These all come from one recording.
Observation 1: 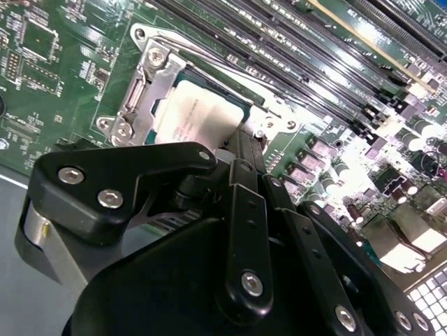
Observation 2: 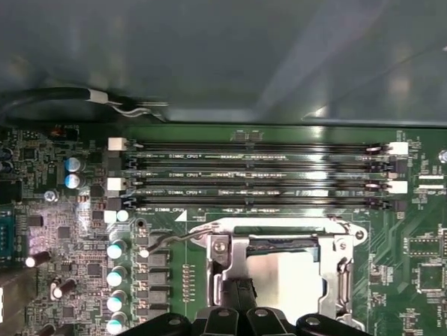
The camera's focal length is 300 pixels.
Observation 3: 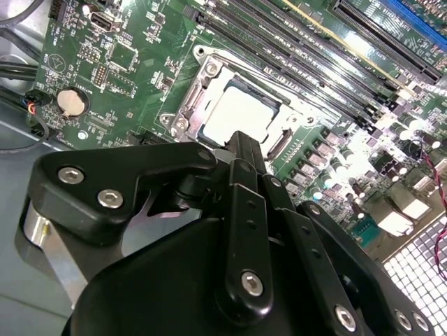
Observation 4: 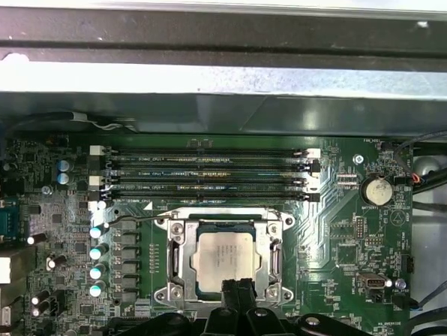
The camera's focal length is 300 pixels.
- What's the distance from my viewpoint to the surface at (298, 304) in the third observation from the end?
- 16.6 centimeters.
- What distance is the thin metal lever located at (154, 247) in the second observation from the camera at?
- 16.3 centimeters.
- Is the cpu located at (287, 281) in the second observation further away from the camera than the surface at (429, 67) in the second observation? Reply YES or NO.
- YES.
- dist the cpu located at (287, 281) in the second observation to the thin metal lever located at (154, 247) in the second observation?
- 7.7 centimeters.
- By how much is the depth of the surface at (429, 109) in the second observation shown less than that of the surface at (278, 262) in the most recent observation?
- 7.7 centimeters.
